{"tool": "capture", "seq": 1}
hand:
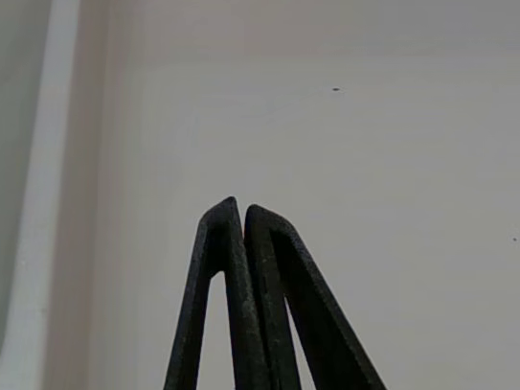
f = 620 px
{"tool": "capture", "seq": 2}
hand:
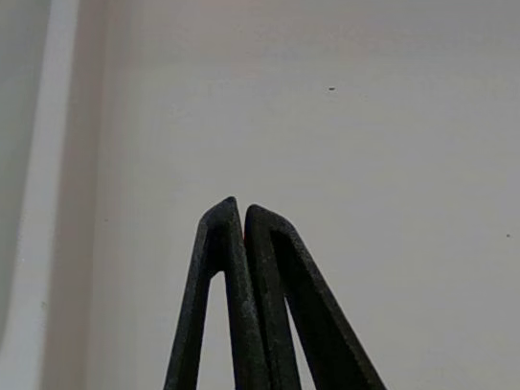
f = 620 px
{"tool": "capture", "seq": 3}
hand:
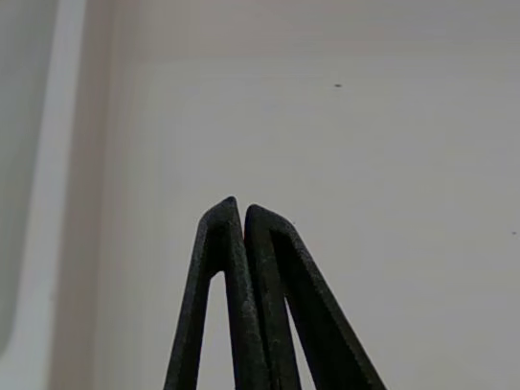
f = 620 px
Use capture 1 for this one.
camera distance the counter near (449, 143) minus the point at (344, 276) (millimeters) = 48
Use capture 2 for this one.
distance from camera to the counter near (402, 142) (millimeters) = 345
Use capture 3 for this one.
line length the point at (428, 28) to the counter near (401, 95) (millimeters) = 60
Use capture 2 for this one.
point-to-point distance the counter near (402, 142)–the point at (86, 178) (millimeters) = 170
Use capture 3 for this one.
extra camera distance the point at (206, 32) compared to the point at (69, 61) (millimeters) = 90
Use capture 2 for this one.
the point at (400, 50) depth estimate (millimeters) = 386
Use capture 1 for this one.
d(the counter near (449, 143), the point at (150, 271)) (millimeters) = 173
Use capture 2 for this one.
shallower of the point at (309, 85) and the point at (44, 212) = point at (44, 212)
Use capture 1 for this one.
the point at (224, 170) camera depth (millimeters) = 327
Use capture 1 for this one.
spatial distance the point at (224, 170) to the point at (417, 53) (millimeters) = 141
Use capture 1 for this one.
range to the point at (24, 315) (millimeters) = 222
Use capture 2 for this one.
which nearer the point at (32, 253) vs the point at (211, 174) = point at (32, 253)
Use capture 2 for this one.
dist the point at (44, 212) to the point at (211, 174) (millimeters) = 101
